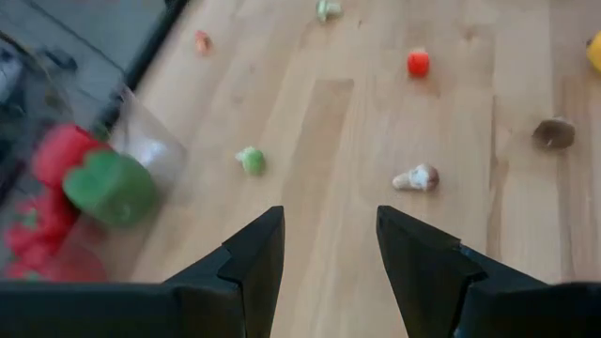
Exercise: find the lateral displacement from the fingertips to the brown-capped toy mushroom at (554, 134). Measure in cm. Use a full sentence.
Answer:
Laterally, the brown-capped toy mushroom at (554, 134) lies away from the gripper tips by 19.2 cm right.
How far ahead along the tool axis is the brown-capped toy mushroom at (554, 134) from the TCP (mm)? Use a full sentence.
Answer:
The gripper's remaining advance to be level with the brown-capped toy mushroom at (554, 134) is 143 mm.
